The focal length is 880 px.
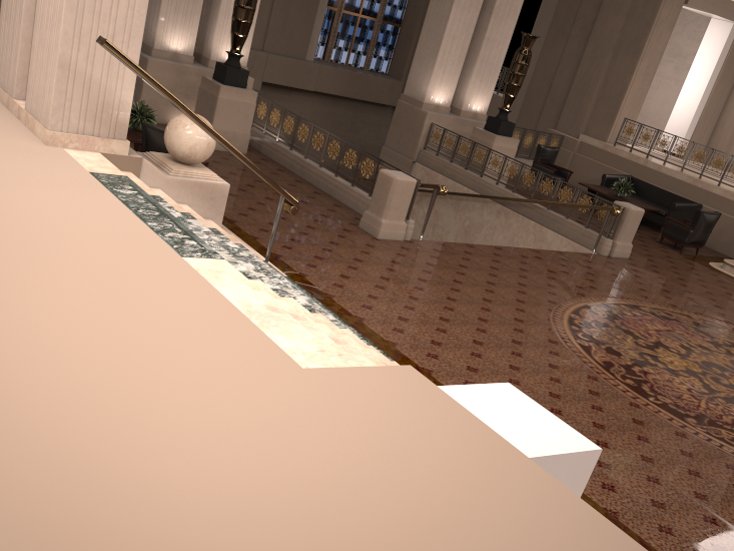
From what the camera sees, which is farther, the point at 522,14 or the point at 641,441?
the point at 522,14

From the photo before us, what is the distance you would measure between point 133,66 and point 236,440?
4.23 metres

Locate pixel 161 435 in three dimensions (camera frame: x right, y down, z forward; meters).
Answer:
(-0.86, 0.67, 3.62)

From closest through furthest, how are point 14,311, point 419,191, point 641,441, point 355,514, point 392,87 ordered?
point 355,514
point 14,311
point 641,441
point 419,191
point 392,87

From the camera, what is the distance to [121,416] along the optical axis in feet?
12.0

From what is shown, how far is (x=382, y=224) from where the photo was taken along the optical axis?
1161 centimetres

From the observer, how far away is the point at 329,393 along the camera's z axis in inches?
176

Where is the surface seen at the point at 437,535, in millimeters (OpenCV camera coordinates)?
(287, 1048, 3491)

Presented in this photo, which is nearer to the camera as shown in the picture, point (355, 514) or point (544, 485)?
point (355, 514)

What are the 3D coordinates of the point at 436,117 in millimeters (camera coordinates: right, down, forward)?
(1339, -3056, 18101)

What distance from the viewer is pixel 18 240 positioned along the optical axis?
5.27m

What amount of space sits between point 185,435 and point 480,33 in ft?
52.7

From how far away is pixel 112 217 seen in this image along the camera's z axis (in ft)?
20.3

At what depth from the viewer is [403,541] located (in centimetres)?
338

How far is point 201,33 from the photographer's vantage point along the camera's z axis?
1543 cm

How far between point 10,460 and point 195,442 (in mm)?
782

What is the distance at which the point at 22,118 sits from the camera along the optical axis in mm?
8035

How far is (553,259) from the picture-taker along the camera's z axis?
43.7 ft

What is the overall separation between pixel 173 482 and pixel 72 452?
1.35 feet

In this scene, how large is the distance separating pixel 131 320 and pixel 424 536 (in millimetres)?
2069

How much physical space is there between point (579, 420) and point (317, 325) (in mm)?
2870

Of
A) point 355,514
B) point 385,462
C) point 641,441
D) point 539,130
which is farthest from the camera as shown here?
point 539,130

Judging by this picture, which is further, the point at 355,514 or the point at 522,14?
the point at 522,14
